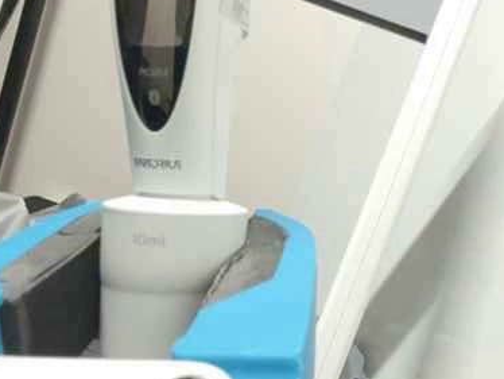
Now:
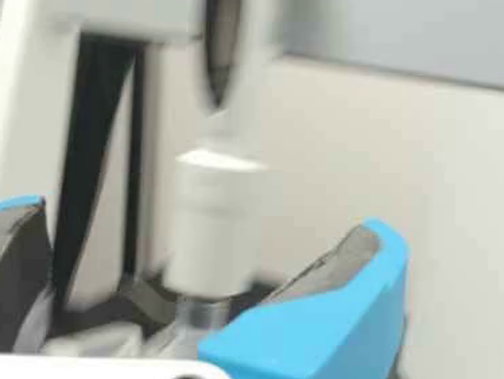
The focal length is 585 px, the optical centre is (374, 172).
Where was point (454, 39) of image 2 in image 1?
out of view
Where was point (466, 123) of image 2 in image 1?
[358, 81]
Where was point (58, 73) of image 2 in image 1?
out of view
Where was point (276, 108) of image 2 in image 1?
hidden
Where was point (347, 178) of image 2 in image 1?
[235, 137]
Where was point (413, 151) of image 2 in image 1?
[303, 123]
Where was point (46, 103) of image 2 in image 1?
out of view
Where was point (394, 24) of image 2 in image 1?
out of view
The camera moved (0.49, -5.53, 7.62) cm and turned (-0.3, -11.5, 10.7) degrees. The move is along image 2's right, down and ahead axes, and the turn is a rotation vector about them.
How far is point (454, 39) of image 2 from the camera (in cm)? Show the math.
Match in image 1: out of view, so can't triangulate
Estimated depth: about 24.6 cm
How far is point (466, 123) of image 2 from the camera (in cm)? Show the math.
Match in image 1: (358, 81)
Lens distortion: small
With the camera's turn undone = (358, 81) rotated by (0.3, 11.5, -10.7) degrees = (458, 70)
Shift in y = 70 - 123 = -53 px
Pixels from centre = 70 - 172 = -102 px
Depth = (focal length * move down - pixels from centre * move ahead) / shift = (585 * (-5.53) - (-102) * 7.62) / (-53) = (-3235.05 - (-777.24)) / (-53) = -2457.81 / (-53) = 46.4 cm
